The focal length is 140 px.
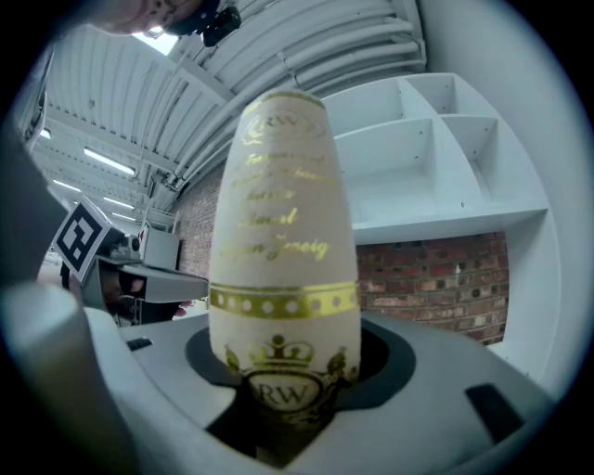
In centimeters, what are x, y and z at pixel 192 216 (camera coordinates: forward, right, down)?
(180.2, -158.8, -28.6)

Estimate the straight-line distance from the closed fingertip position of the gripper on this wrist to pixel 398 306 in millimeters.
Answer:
591

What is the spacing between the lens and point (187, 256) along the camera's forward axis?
5.247ft

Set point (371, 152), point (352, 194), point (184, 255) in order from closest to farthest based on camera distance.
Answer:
point (371, 152) < point (352, 194) < point (184, 255)

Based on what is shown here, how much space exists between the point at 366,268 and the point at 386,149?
18.96 inches

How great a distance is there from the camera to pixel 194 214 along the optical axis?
176.3cm

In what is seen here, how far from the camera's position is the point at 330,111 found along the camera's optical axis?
0.543 metres

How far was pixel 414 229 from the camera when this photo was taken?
30.3 cm

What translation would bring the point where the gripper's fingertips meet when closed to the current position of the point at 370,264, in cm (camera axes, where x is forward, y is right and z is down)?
(44.7, 31.8, 7.3)

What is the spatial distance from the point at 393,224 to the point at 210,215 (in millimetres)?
1689

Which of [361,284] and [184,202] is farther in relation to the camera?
[184,202]

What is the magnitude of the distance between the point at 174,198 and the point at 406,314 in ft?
14.049

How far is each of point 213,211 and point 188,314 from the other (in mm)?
1061

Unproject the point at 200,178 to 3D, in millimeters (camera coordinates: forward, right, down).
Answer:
(2044, -1689, -992)

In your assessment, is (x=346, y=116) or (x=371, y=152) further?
(x=346, y=116)

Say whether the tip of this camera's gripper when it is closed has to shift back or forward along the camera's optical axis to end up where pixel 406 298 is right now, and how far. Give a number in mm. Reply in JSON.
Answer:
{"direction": "forward", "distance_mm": 343}

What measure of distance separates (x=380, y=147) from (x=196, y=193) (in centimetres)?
254.2

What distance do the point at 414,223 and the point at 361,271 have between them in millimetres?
362

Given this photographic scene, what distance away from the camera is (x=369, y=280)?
54.2cm

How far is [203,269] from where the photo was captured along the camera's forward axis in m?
1.275

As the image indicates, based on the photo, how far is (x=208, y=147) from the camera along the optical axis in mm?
1384

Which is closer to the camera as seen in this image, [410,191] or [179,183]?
[410,191]

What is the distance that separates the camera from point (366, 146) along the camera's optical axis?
0.418 m

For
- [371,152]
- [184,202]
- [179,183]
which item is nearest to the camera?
[371,152]

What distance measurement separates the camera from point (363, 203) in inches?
21.81

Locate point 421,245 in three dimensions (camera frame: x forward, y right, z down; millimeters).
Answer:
(460, 504, 40)

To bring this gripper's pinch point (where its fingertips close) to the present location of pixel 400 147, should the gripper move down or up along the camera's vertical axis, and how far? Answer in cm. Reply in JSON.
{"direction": "up", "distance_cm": 37.2}
